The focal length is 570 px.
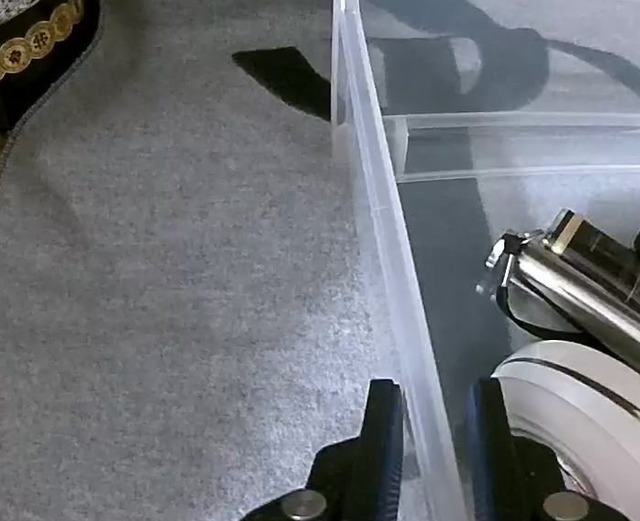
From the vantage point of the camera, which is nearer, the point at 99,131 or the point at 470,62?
the point at 470,62

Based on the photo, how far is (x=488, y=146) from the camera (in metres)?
0.204

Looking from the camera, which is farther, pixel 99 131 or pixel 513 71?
pixel 99 131

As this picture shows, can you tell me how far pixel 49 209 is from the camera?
194 mm

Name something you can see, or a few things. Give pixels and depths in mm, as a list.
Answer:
- grey mat [165,260]: 186 mm

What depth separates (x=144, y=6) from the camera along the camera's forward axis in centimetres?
23.4

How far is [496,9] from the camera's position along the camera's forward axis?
6.04 inches

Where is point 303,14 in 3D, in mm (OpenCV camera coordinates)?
(-11, -113, 245)

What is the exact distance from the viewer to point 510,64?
173 mm

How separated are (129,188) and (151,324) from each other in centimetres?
5.6

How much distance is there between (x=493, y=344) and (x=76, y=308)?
0.448 feet

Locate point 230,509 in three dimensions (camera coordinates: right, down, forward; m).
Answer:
(-0.027, 0.068, 0.144)

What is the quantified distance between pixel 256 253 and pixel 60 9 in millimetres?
124

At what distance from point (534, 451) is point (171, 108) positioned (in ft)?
0.626

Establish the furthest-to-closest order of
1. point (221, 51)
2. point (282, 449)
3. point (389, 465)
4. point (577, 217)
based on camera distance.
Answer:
1. point (221, 51)
2. point (577, 217)
3. point (282, 449)
4. point (389, 465)

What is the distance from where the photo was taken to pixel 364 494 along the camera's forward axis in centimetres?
8.0

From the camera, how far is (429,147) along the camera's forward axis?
0.665ft

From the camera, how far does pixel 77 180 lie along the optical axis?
0.202 meters
